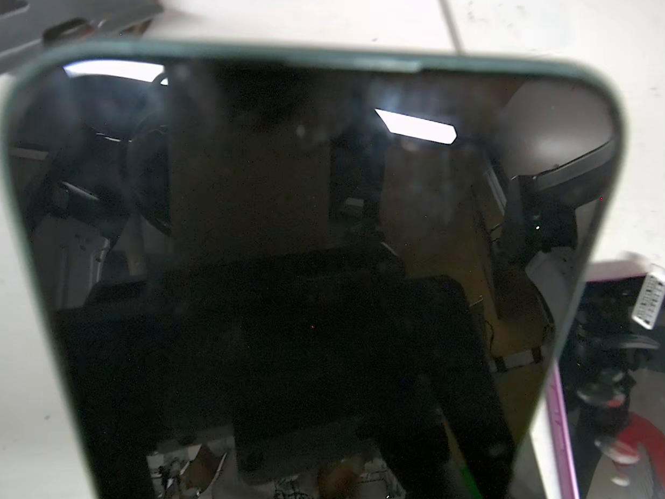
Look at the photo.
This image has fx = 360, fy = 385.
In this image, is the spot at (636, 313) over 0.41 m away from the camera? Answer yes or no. No.
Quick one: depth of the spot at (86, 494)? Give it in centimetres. 13.2
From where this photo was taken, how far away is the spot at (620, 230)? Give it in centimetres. 19.4
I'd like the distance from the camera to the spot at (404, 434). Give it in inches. 2.5
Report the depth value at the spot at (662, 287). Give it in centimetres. 18.1
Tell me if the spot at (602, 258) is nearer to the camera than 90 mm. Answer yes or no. No.
